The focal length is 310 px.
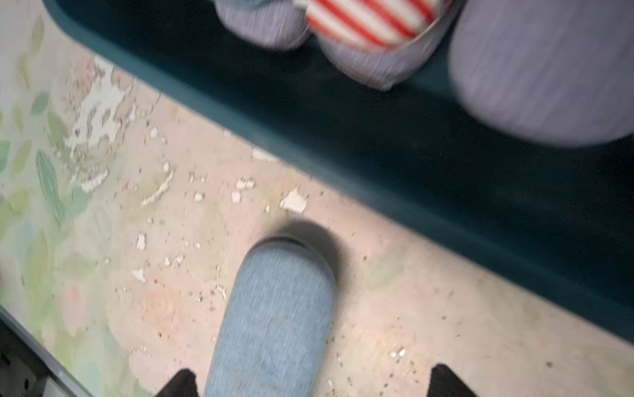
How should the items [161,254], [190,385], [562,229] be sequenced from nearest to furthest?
[190,385]
[562,229]
[161,254]

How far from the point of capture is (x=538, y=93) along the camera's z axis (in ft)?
0.300

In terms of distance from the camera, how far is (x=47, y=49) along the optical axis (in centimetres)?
25.1

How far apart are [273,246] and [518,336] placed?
0.426 feet

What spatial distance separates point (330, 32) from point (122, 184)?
0.203 meters

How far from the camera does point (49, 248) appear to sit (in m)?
0.264

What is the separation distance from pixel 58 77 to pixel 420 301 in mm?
321

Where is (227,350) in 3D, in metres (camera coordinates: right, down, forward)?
(-0.051, 0.081, 0.172)

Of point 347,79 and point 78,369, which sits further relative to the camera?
point 78,369

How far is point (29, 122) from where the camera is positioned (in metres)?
0.263

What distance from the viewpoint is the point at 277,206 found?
0.193 metres

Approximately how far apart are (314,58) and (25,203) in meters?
0.296

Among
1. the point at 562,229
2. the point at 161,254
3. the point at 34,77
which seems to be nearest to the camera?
the point at 562,229

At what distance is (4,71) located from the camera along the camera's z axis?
0.269m

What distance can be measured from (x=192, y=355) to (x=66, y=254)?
0.481 ft

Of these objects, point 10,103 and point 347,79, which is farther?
point 10,103

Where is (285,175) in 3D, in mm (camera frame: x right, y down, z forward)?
(-20, -13, 190)

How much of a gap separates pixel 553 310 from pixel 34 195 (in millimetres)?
389

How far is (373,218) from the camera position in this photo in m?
0.175

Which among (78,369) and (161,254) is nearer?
(161,254)

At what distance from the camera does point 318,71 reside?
0.574ft

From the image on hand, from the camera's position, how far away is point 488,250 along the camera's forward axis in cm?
9.2

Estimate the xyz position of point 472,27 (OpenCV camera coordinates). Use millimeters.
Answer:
(47, -48, 96)
